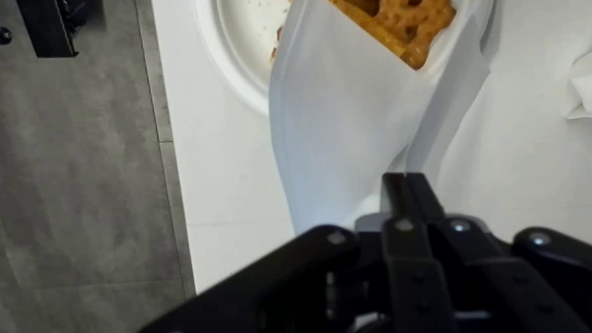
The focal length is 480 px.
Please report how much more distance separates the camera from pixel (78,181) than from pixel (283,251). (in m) 1.19 m
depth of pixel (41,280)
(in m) 1.47 m
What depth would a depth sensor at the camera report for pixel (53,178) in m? 1.30 m
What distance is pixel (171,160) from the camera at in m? 1.29 m
